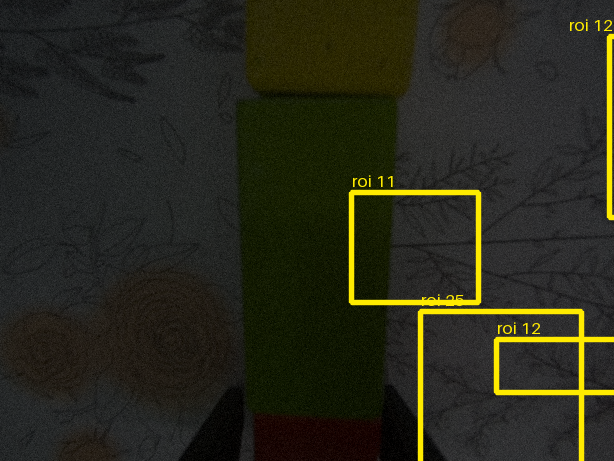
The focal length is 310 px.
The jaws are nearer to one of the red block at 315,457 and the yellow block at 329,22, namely the red block.
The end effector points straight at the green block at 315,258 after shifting 0 centimeters to the right and 6 centimeters up.
